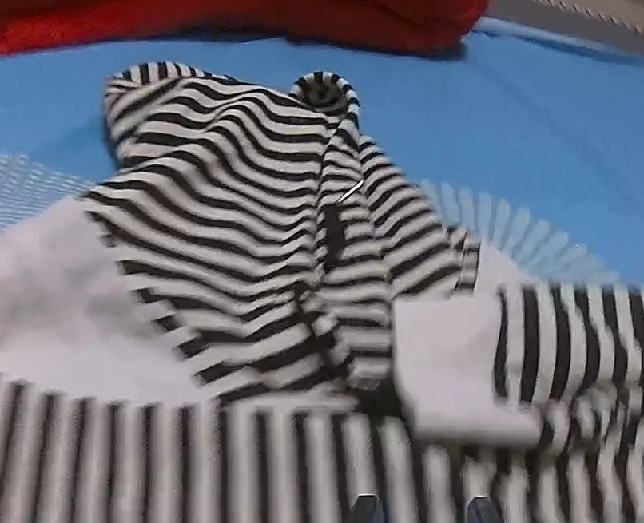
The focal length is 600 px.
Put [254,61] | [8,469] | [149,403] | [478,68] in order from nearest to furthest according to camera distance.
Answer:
[8,469] → [149,403] → [254,61] → [478,68]

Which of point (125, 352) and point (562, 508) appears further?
point (125, 352)

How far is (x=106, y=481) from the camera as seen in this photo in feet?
0.69

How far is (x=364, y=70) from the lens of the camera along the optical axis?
59.2cm

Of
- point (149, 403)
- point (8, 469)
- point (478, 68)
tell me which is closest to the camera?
point (8, 469)

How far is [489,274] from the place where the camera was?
12.59 inches

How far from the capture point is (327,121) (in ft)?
1.31

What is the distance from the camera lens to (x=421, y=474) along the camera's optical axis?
0.23m

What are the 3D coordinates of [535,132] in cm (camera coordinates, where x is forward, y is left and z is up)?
(54.3, -20.0, 13.0)

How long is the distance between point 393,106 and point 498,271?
25.9 cm

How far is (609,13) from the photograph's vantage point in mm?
1123

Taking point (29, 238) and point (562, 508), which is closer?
point (562, 508)

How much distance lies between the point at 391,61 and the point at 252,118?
0.31 m

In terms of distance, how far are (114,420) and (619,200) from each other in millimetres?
433

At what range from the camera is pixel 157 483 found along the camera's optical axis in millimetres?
213

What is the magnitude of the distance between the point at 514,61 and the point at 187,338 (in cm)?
61.2

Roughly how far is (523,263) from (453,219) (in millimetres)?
58

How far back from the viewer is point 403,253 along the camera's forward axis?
1.080 feet

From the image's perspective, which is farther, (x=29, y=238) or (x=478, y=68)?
(x=478, y=68)

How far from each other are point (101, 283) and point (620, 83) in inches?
30.00

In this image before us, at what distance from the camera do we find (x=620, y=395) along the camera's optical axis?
24.4cm

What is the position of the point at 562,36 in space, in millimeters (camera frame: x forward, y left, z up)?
(821, -348, 361)

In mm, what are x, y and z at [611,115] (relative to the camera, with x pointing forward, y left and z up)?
(640, -333, 187)
